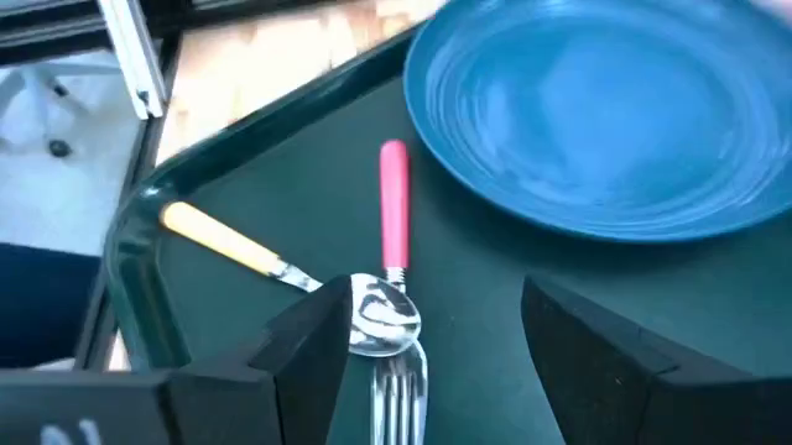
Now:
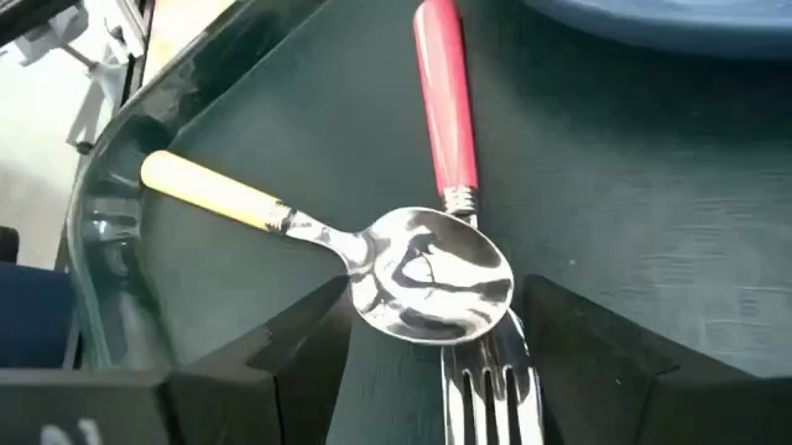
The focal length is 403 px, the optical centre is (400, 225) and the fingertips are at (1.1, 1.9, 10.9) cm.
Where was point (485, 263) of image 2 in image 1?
[407, 314]
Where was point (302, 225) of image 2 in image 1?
[293, 275]
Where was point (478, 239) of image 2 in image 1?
[404, 299]
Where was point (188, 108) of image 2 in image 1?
[205, 173]
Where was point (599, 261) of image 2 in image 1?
[470, 321]
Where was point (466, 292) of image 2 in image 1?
[397, 327]
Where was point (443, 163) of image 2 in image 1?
[389, 250]
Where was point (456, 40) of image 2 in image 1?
[406, 171]
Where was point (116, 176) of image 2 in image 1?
[141, 214]
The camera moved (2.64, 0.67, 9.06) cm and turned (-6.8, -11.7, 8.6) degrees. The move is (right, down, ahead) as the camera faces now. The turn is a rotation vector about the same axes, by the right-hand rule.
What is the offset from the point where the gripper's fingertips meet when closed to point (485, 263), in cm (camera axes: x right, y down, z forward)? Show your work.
Match in image 1: (407, 314)
Lens distortion: small
With the camera's turn undone = (407, 314) rotated by (6.8, 11.7, -8.6) degrees = (500, 258)
Parallax in x = 500 - 485 = 15 px
Pixels from centre = 500 - 400 = 100 px
Depth = (focal length · move right - pixels from centre · move ahead) / parallax = (403 · 2.64 - 100 · 9.06) / 15 = (1063.92 - 906) / 15 = 157.92 / 15 = 10.5 cm
Right of the camera = (x - centre x) · depth / focal length = (485 - 400) · 10.5 / 403 = 2.2 cm
Down from the camera = (y - centre y) · depth / focal length = (263 - 225) · 10.5 / 403 = 1.0 cm
Offset = (right, down, depth) - fingertips = (2.2, 1.0, 10.5) - (1.1, 1.9, 10.9) = (1.1, -0.9, -0.4) cm
Is that point where the fingertips would close? maybe
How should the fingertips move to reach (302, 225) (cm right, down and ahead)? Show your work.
Match in image 1: (293, 275)
Lens distortion: small
With the camera's turn undone = (293, 275) rotated by (6.8, 11.7, -8.6) degrees = (383, 235)
Parallax in x = 383 - 302 = 81 px
Pixels from centre = 383 - 400 = -17 px
Depth = (focal length · move right - pixels from centre · move ahead) / parallax = (403 · 2.64 - (-17) · 9.06) / 81 = (1063.92 - (-154.02)) / 81 = 1217.94 / 81 = 15.0 cm
Right of the camera = (x - centre x) · depth / focal length = (302 - 400) · 15.0 / 403 = -3.6 cm
Down from the camera = (y - centre y) · depth / focal length = (225 - 225) · 15.0 / 403 = 0.0 cm
Offset = (right, down, depth) - fingertips = (-3.6, 0.0, 15.0) - (1.1, 1.9, 10.9) = (-4.7, -1.9, 4.1) cm
Is that point where the fingertips would close? no
